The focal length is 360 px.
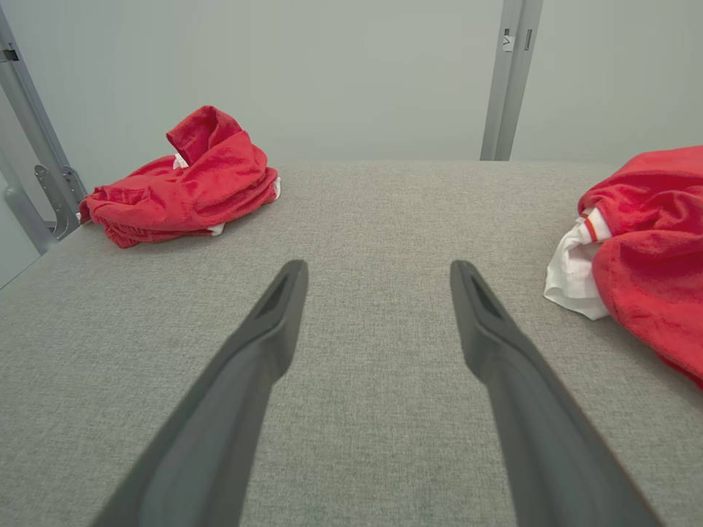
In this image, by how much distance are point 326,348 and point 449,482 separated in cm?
9.7

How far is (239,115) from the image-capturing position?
70.0cm

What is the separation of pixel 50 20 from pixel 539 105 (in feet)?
3.00

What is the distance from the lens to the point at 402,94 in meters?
0.67

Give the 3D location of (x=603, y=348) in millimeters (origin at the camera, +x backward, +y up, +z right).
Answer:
(-205, -51, 150)

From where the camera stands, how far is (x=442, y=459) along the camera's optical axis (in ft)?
0.56

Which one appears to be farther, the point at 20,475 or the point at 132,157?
the point at 132,157

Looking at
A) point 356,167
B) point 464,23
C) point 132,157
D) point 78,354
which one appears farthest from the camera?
point 132,157

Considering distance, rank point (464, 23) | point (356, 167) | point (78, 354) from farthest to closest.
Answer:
point (464, 23)
point (356, 167)
point (78, 354)

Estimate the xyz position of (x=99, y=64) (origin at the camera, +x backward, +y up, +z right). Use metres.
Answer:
(-0.658, 0.373, -0.472)

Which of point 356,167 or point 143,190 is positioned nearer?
point 143,190

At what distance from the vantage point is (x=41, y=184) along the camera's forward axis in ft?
2.65

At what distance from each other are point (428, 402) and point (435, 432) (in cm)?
1.6

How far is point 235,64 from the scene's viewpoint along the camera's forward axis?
64.3cm

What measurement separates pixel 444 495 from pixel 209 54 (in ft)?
2.42

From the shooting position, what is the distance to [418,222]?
0.32 meters

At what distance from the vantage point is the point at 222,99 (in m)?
0.68

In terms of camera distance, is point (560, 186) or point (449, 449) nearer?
point (449, 449)

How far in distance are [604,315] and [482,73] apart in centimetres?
57.2

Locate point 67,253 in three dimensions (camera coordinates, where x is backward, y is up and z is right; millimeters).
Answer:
(-319, 9, -251)

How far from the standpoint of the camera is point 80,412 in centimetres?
20.0

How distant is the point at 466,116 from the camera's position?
69.0cm

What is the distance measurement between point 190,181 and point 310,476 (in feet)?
0.85
